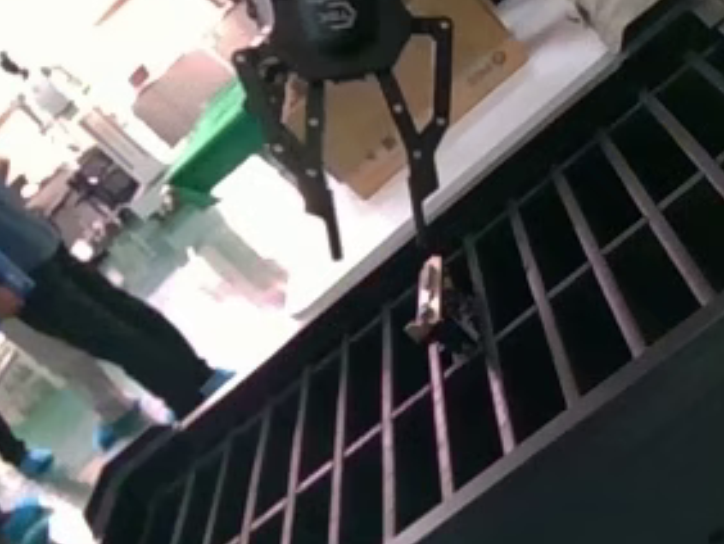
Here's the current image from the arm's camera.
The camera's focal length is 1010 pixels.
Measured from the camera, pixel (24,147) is 6635 mm away.
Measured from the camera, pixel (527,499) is 408 mm away.
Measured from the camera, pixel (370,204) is 1369 mm away.
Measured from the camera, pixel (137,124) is 6483 mm away.
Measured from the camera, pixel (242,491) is 680 mm away.
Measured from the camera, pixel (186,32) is 6607 mm away.
